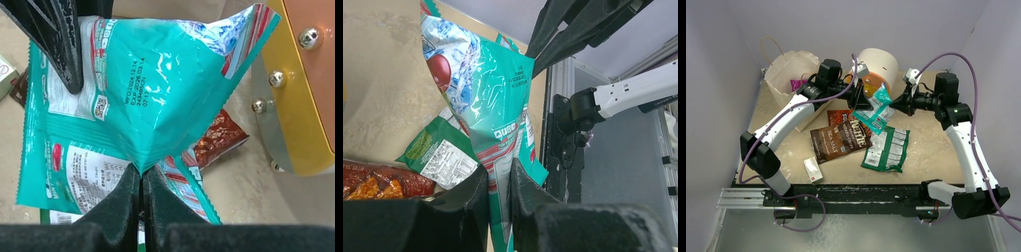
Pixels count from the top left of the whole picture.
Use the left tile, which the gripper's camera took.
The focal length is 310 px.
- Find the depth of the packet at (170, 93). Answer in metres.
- roughly 0.123 m
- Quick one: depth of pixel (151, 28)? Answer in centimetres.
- roughly 13.1 cm
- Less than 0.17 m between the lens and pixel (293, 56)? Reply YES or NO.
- NO
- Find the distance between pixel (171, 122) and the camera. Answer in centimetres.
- roughly 12.5 cm
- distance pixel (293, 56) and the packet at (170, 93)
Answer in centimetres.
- roughly 27.6 cm
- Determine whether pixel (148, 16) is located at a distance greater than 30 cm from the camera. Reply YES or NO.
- YES
